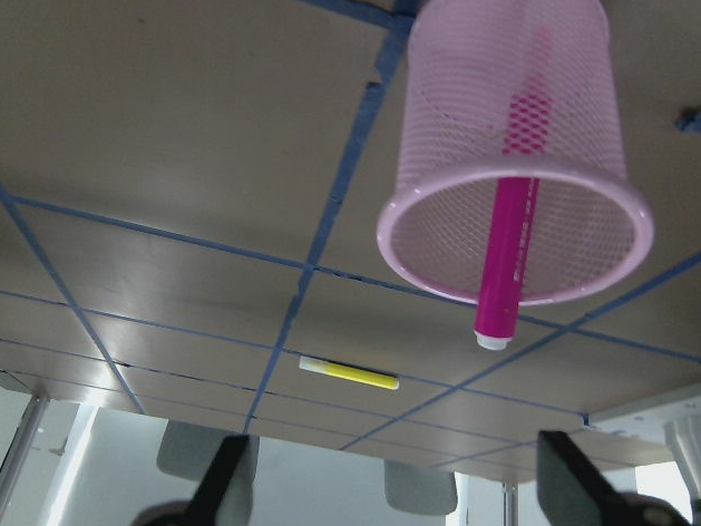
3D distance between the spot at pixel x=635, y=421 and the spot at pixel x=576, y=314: 322 millimetres
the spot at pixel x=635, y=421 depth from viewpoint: 659 millimetres
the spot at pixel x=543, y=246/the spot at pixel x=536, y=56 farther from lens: The spot at pixel x=543, y=246
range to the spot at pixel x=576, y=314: 440 millimetres
